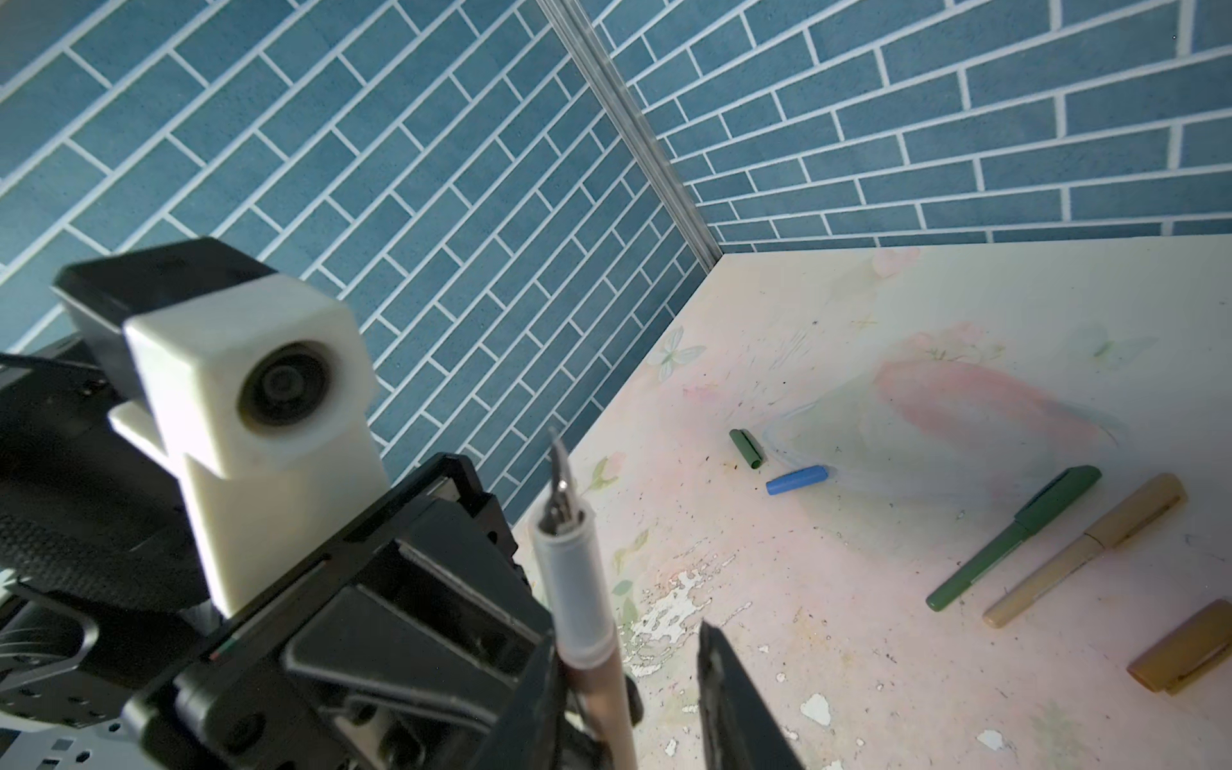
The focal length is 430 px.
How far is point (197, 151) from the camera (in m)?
0.464
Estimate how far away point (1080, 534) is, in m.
0.286
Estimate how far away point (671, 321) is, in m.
0.834
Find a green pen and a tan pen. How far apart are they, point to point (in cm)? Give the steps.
Green pen: pixel (1075, 479), depth ~ 29.6 cm
Tan pen: pixel (1028, 589), depth ~ 27.9 cm
Offset across the image ~ 8.0 cm
Depth offset = 29.6 - 27.9 = 1.7 cm
Straight-line distance = sqrt(offset across the image**2 + depth offset**2) = sqrt(8.0**2 + 1.7**2) = 8.2 cm
